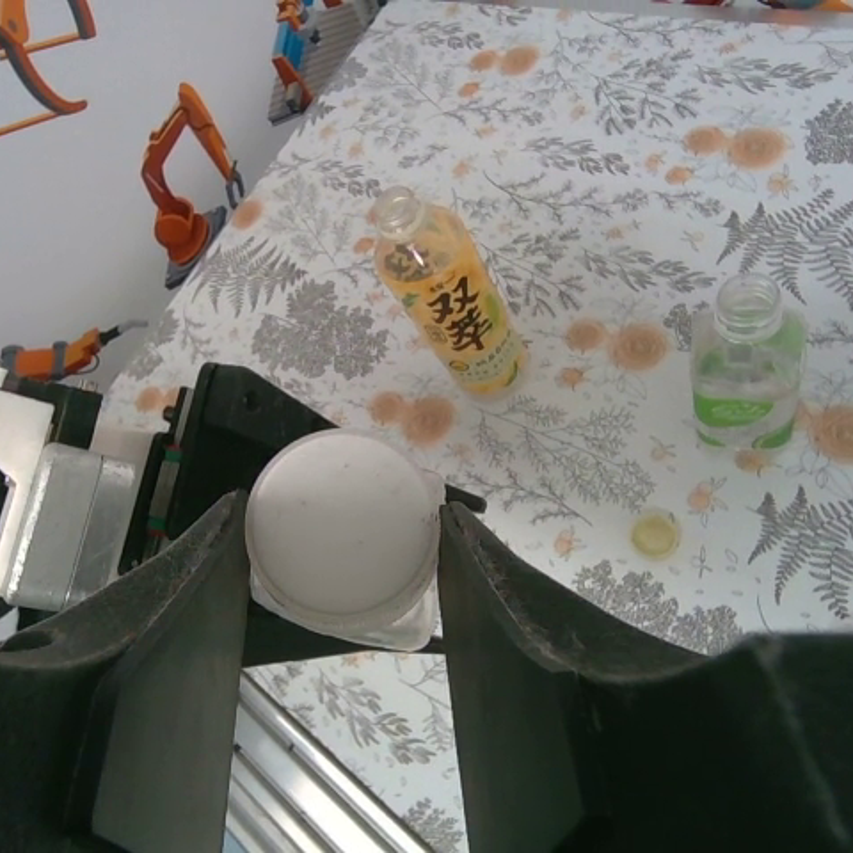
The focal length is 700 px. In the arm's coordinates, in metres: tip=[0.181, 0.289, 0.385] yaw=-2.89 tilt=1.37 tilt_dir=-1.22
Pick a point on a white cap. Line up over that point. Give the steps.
White cap: pixel (336, 514)
Where the gripper would land: (345, 513)
Gap right in the picture ≈ 0.004 m
Gap up in the picture ≈ -0.005 m
Picture right, in the arm's axes = (cos(yaw), sin(yaw)) = (cos(-2.89), sin(-2.89)) = (-0.969, -0.249)
Picture up, in the arm's axes = (-sin(yaw), cos(yaw)) = (0.249, -0.969)
Move = gap right × picture right + gap up × picture up = 0.004 × (-0.969, -0.249) + (-0.005) × (0.249, -0.969) = (-0.005, 0.004) m
Goal = tip + move = (0.181, 0.289) + (-0.005, 0.004) = (0.176, 0.293) m
Distance to move = √((-0.005)² + 0.004²) = 0.006 m
Lined up before the move (within 0.02 m)? 0.006 < 0.02, so yes
